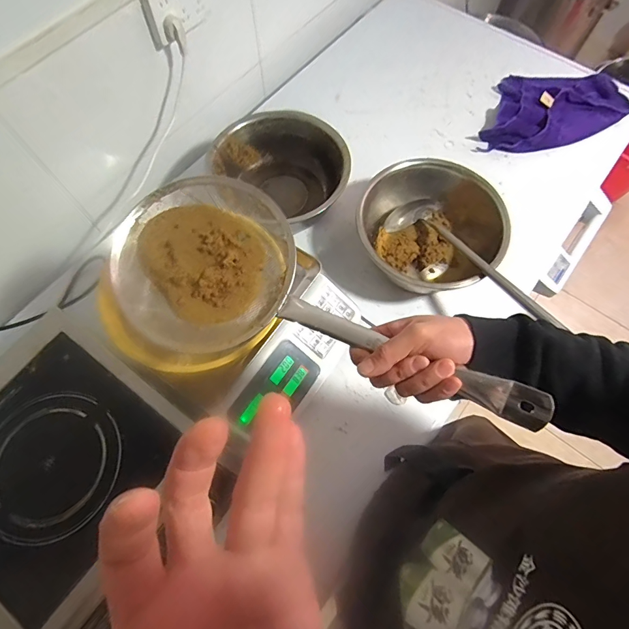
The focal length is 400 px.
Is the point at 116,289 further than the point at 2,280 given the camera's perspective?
No

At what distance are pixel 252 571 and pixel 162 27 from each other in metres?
0.927

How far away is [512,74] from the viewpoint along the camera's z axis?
1.080 m

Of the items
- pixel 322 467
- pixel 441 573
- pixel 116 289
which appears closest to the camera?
pixel 441 573

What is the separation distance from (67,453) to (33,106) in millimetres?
612

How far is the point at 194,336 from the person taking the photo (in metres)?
0.466

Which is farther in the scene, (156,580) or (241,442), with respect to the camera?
(241,442)

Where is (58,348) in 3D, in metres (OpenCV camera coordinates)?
(-0.420, 0.056, 0.650)

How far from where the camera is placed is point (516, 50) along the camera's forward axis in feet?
3.615

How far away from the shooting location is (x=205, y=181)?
0.490m

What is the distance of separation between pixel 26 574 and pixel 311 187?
33.95 inches

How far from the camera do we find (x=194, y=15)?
795 millimetres

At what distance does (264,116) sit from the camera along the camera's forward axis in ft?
2.921

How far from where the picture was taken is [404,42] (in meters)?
1.106

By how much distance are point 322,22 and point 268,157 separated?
83.5 centimetres

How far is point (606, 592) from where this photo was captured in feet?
0.749

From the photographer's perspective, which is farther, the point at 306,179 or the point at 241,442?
the point at 306,179

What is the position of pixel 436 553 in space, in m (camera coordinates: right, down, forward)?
(0.114, 0.222, 0.367)

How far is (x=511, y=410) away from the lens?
0.343 meters

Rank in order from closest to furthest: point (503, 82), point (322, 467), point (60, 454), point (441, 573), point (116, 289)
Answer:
point (441, 573)
point (116, 289)
point (60, 454)
point (322, 467)
point (503, 82)

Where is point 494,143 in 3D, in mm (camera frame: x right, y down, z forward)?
(445, -423, 977)

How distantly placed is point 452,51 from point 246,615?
1347 mm

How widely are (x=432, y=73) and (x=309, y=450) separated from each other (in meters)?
1.044
